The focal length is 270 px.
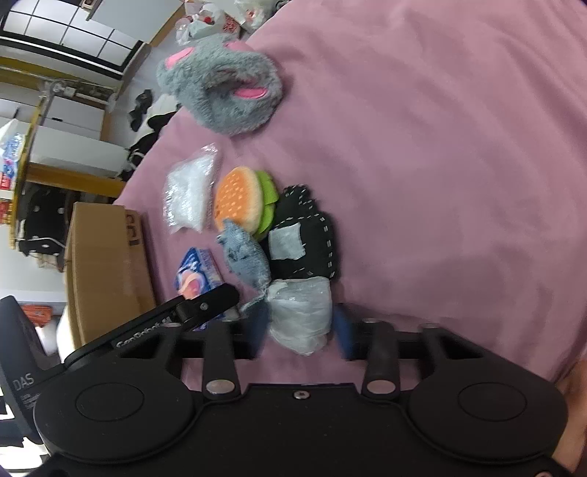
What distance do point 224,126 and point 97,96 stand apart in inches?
116.73

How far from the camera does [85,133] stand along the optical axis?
1.703 m

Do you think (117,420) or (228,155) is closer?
(117,420)

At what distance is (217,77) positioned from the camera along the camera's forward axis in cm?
17.0

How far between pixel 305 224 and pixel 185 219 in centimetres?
13.4

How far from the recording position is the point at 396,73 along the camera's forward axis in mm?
144

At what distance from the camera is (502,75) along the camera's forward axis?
0.102 metres

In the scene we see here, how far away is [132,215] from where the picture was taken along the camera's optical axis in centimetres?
31.6

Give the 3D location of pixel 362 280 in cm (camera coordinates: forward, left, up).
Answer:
(15.2, -3.4, -2.1)

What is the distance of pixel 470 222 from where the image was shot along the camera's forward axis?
12.0 cm

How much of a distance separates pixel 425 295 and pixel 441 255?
2.2cm

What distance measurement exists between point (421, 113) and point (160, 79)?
7.64 inches

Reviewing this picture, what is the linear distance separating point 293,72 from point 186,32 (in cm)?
110.3

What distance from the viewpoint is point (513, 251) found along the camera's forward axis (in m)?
0.105

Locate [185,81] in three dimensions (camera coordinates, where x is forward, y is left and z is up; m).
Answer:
(0.166, 0.087, 0.121)

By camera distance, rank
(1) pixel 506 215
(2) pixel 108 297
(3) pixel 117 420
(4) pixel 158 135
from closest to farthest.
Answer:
(3) pixel 117 420 → (1) pixel 506 215 → (2) pixel 108 297 → (4) pixel 158 135

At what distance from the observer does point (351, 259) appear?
15.7 cm

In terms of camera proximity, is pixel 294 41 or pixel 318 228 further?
pixel 294 41

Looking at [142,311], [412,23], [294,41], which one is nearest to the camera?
[412,23]

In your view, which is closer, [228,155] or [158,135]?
[228,155]

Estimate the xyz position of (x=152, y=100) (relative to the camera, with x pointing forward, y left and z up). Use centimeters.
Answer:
(137.3, 95.4, 90.6)

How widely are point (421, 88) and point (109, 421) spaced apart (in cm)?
19.7

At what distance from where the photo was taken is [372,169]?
6.03 inches
